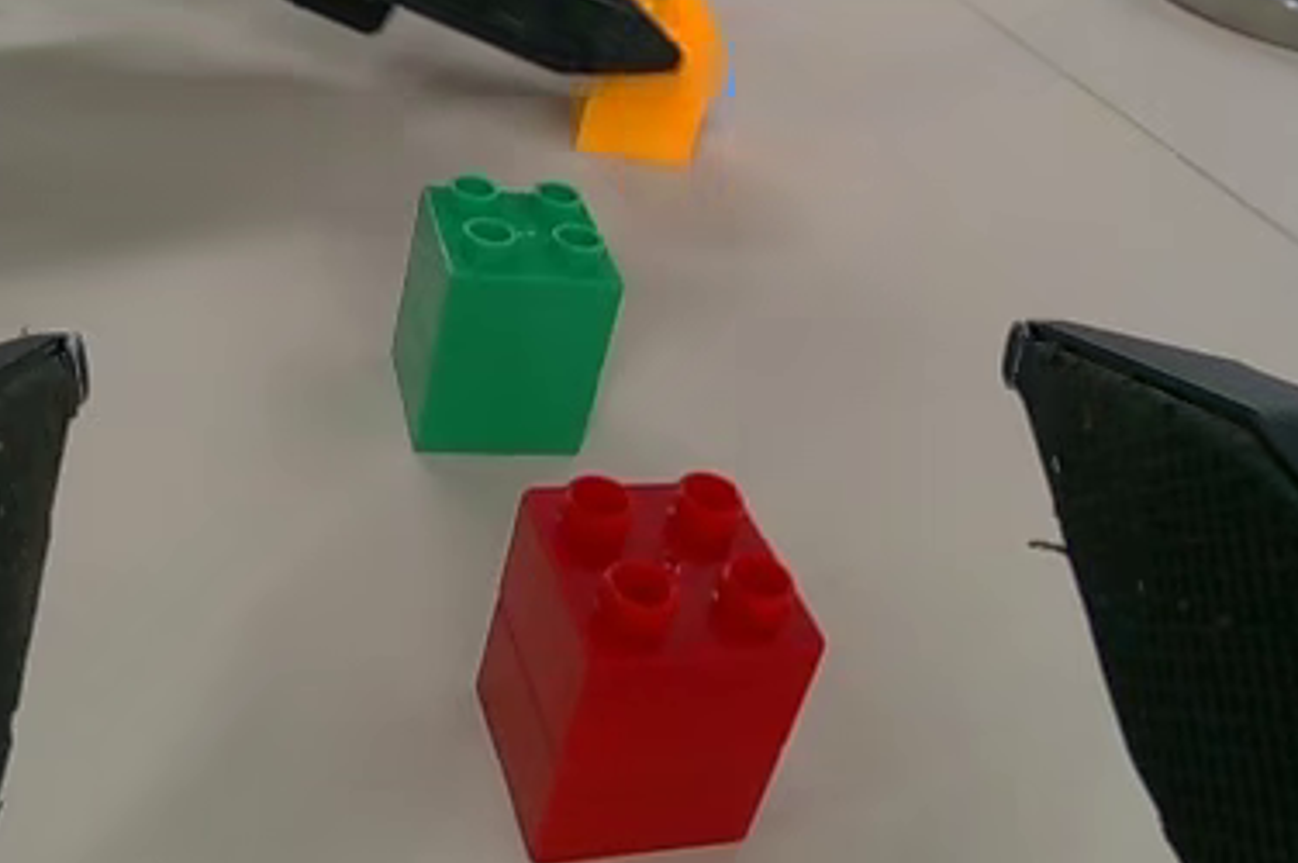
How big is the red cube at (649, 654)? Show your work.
Actual size: about 4.8 cm
Edges: (629, 489), (674, 846)
Apparent size = sqrt((674 - 629)^2 + (846 - 489)^2) = 360 px
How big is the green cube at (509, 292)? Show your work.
Actual size: about 4.8 cm
Edges: (495, 450), (518, 192)
Apparent size = sqrt((518 - 495)^2 + (450 - 192)^2) = 259 px
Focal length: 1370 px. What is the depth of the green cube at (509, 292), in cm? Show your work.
Distance = focal length * actual size / apparent size = 1370 * 4.8 / 259 = 25.4 cm
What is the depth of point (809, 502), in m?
0.25
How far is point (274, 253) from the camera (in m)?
0.29
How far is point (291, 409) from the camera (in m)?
0.25
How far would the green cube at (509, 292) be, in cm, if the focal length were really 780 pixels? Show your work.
Distance = focal length * actual size / apparent size = 780 * 4.8 / 259 = 14.5 cm
